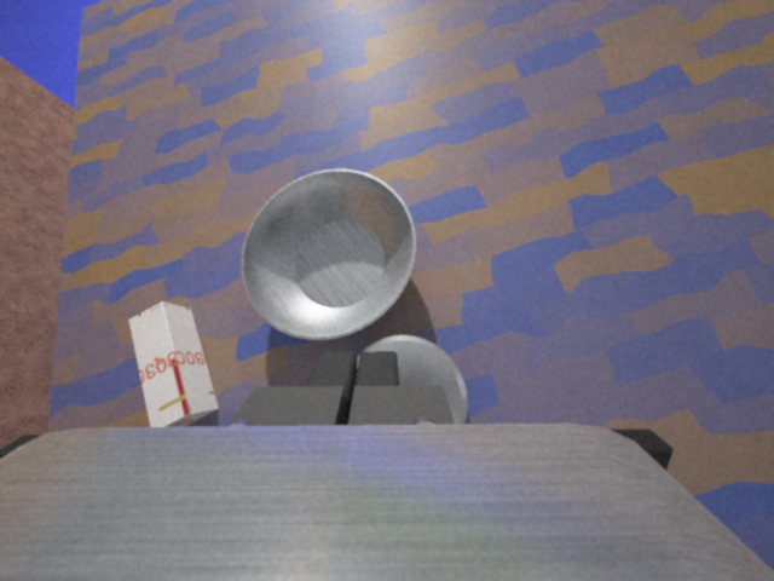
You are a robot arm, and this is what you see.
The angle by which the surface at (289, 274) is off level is 38°.
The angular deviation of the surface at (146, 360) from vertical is 90°.
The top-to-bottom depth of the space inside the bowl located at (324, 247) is 3.4 centimetres.
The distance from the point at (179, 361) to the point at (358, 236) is 17.9 centimetres.
